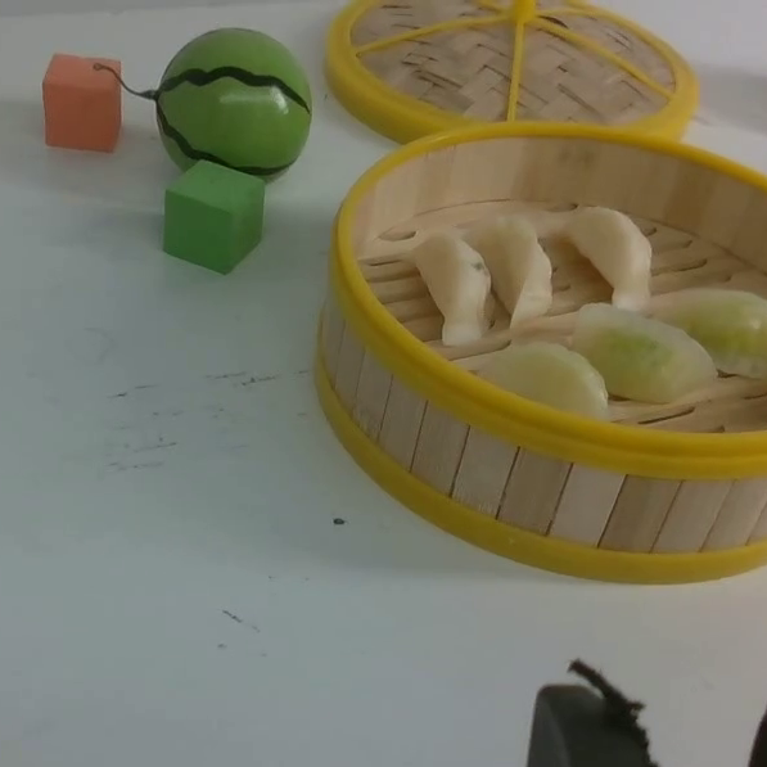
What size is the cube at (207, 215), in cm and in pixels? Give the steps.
Actual size ≈ 4.8 cm
Edge pixels: (165, 201), (261, 233)
Size in pixels = √((261 - 165)² + (233 - 201)²) = 101 px
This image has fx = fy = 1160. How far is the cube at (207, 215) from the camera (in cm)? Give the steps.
Depth = focal length · actual size / size in pixels = 1160 · 4.8 / 101 = 55.1 cm
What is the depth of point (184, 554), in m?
0.410
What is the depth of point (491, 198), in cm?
53.8
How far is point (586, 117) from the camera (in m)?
0.625
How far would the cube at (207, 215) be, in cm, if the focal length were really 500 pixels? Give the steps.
Depth = focal length · actual size / size in pixels = 500 · 4.8 / 101 = 23.8 cm
